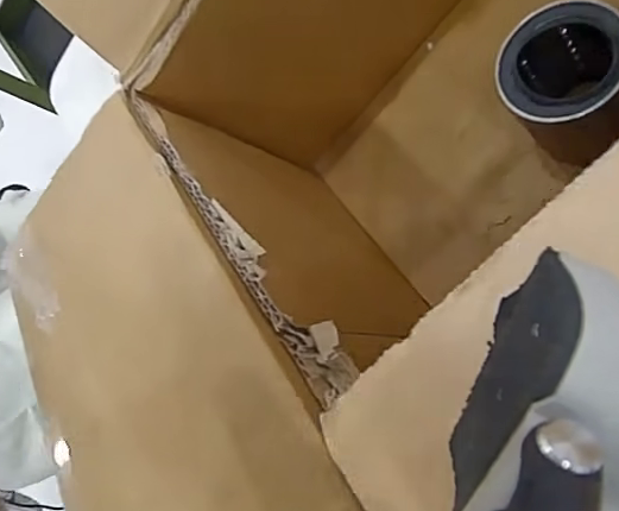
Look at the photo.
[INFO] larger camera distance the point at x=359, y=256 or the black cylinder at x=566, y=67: The point at x=359, y=256.
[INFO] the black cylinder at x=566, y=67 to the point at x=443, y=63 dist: 10 cm.
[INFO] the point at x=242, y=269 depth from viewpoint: 20 cm.
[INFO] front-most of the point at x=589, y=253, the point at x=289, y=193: The point at x=589, y=253.
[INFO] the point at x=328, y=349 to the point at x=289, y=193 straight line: 13 cm.
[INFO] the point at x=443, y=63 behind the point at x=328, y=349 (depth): 14 cm.
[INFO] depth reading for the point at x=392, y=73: 35 cm.
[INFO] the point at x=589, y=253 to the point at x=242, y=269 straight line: 11 cm.
